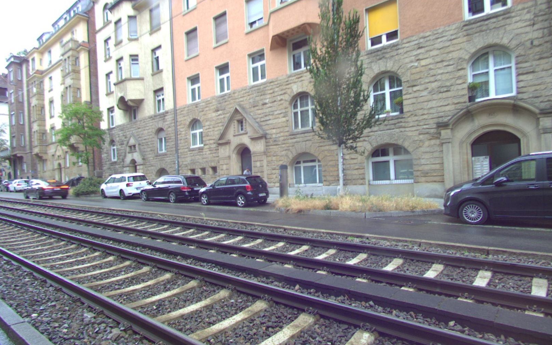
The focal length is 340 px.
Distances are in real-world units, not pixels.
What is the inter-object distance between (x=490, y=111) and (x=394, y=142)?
3.73 metres

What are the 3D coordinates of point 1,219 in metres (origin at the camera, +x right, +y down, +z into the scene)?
(-11.29, 1.88, 13.64)

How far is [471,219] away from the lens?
9645 mm

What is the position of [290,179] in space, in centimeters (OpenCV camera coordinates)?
(83, 41, 1953)

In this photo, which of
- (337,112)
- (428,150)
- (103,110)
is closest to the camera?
(337,112)

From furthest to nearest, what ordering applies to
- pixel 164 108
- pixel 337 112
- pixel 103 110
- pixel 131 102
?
pixel 103 110 > pixel 131 102 > pixel 164 108 > pixel 337 112

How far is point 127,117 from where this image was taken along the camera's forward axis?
3073 cm

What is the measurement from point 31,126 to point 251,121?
44.5 meters

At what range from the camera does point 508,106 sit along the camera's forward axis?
42.8 feet

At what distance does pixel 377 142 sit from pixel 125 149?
23.4 meters

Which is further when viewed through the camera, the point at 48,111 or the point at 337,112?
the point at 48,111

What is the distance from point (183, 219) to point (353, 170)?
29.7ft

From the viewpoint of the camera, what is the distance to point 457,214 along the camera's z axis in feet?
32.3

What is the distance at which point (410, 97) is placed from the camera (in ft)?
49.9

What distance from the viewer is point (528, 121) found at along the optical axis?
12711 millimetres

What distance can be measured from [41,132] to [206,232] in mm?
45395

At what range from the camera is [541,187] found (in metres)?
8.67

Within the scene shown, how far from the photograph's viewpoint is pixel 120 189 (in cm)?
2186

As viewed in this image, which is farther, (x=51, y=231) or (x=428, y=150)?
(x=428, y=150)

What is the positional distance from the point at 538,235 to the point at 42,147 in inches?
2019

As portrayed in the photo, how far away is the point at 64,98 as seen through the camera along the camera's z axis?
37.7 meters

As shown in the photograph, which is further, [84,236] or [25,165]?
[25,165]

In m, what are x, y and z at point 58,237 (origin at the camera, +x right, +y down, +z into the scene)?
(-5.74, 1.66, 8.80)
